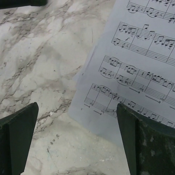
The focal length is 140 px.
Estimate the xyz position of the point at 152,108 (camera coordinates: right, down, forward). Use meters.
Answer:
(0.079, 0.026, 0.176)

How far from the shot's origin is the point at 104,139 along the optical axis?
201mm

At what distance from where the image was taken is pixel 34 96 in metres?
0.242

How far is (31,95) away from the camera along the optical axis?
244mm

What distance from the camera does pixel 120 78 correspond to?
187 mm

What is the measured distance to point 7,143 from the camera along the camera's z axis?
0.290ft

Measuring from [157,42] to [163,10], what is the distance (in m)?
0.036

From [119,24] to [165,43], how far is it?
2.39 inches

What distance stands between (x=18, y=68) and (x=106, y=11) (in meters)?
0.174

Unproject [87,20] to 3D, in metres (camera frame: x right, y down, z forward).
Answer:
(-0.001, -0.094, 0.201)

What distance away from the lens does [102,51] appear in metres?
0.195

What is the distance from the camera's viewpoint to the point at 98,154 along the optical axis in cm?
20.5

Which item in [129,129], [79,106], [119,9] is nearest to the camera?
[129,129]

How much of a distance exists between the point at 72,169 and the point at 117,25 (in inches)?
8.77

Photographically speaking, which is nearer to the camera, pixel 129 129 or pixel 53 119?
pixel 129 129

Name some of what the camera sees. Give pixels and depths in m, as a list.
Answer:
- white sheet-music pages (146, 54): 0.175 m

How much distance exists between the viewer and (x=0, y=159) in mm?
80

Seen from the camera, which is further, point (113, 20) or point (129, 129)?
point (113, 20)
